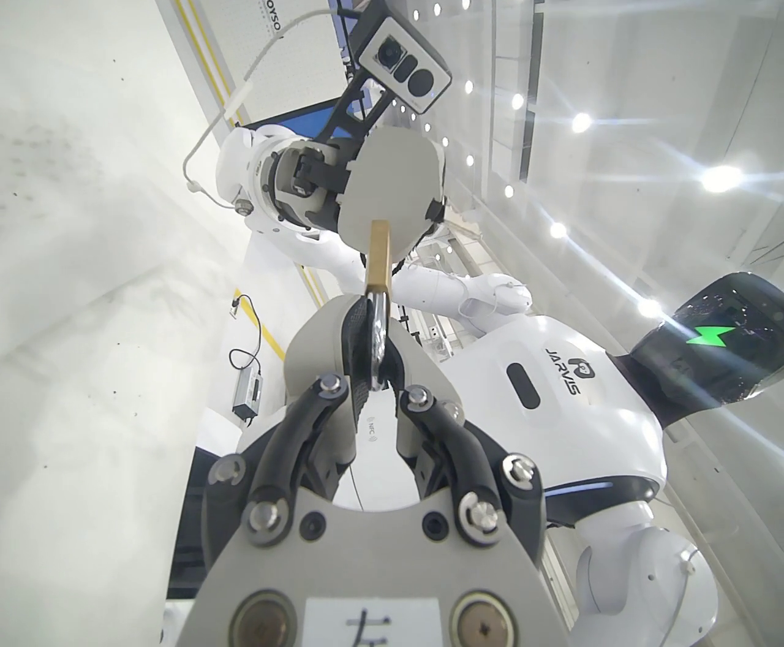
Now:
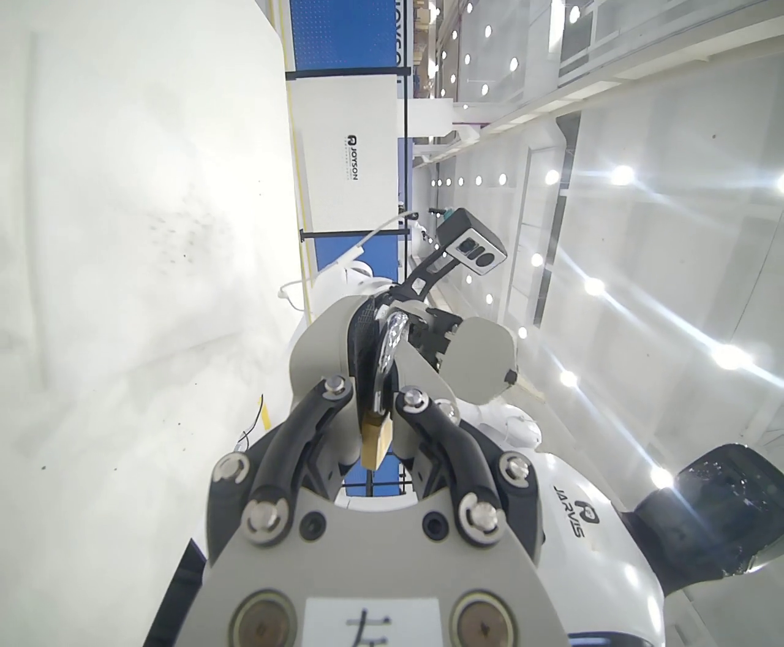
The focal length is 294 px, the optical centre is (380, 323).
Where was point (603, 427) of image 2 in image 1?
[593, 272]
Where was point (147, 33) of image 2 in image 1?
out of view
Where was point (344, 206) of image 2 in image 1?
[278, 79]
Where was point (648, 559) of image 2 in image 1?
[645, 398]
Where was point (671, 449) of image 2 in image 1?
[659, 280]
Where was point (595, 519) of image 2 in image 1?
[590, 374]
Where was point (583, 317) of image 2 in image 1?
[571, 161]
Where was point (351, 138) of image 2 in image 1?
out of view
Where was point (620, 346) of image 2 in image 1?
[610, 186]
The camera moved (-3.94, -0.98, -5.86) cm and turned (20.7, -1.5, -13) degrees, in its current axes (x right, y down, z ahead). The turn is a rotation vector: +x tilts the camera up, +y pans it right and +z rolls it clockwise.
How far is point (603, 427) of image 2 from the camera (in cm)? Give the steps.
Match in image 1: (593, 272)
Lens distortion: too large to triangulate
Estimated depth ≈ 455.8 cm
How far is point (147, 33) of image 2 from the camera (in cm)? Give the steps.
Match in image 1: out of view, so can't triangulate
Estimated depth ≈ 20.4 cm
